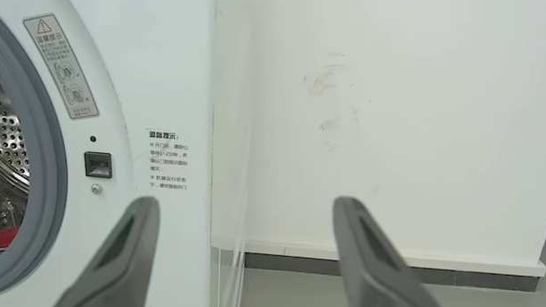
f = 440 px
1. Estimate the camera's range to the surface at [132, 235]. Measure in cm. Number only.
9.3
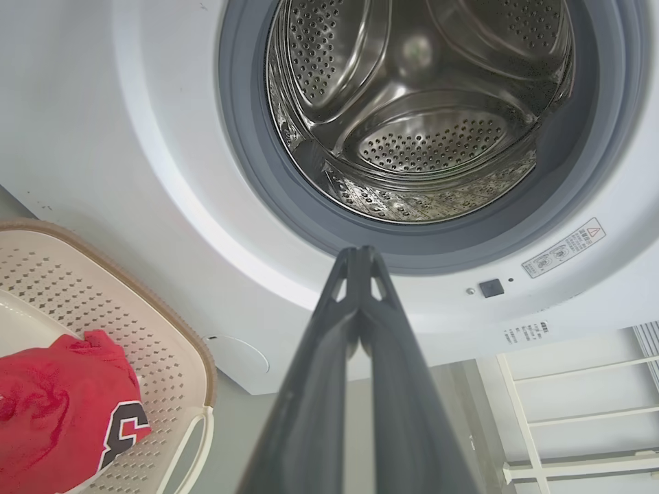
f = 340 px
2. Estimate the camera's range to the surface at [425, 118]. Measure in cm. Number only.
68.8
